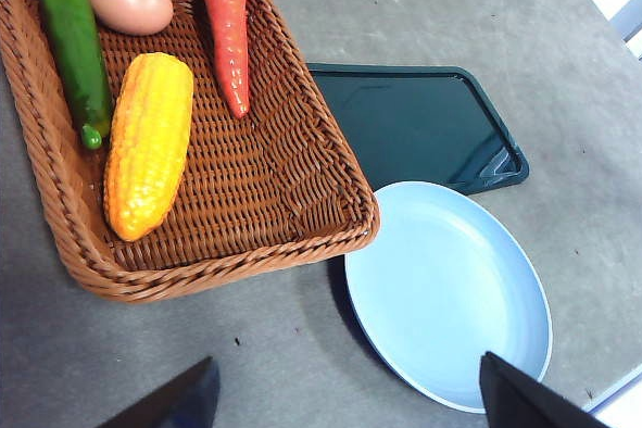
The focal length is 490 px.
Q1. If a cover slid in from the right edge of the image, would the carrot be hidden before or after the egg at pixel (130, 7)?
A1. before

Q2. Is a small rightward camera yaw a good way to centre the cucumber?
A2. no

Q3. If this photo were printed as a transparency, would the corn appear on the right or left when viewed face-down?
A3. right

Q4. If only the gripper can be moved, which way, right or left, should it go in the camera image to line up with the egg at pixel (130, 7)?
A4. left

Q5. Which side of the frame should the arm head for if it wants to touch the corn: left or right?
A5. left

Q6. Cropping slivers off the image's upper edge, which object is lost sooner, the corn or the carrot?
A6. the carrot

